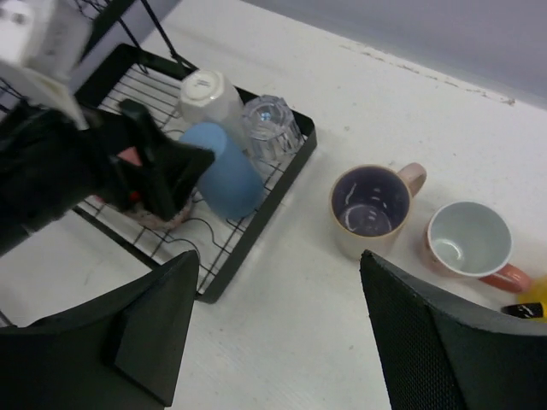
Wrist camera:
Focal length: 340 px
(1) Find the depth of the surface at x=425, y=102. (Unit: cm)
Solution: Approximately 51.4 centimeters
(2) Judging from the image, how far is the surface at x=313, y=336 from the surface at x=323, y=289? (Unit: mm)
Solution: Approximately 60 millimeters
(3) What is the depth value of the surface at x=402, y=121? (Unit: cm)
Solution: Approximately 51.0 centimeters
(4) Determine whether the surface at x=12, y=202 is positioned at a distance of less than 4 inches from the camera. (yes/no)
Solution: No
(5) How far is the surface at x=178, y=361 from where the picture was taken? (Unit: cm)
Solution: Approximately 12.2 centimeters
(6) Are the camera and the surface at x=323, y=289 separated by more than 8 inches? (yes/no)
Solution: Yes
